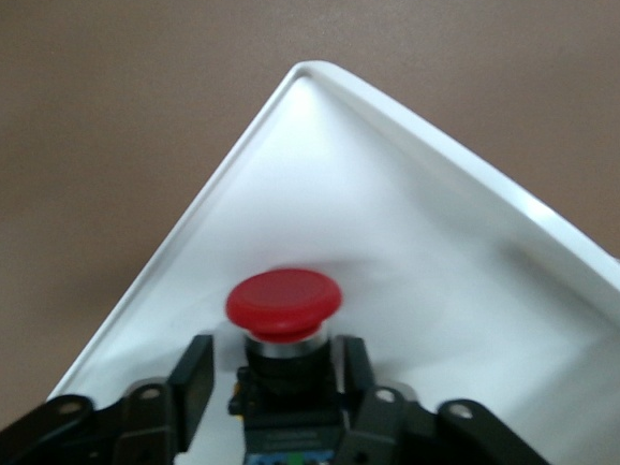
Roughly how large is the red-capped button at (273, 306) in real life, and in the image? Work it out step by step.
Actual size ~ 3.9 cm
Endpoints: (226, 306), (338, 306)
Size in pixels = 338 - 226 = 112 px
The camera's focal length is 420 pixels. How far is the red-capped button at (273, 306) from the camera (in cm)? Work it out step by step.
Depth = focal length * actual size / size in pixels = 420 * 3.9 / 112 = 14.6 cm
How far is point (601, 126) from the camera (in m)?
0.287
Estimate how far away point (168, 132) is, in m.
0.289
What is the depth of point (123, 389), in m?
0.172
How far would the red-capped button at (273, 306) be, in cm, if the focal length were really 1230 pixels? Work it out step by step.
Depth = focal length * actual size / size in pixels = 1230 * 3.9 / 112 = 42.8 cm
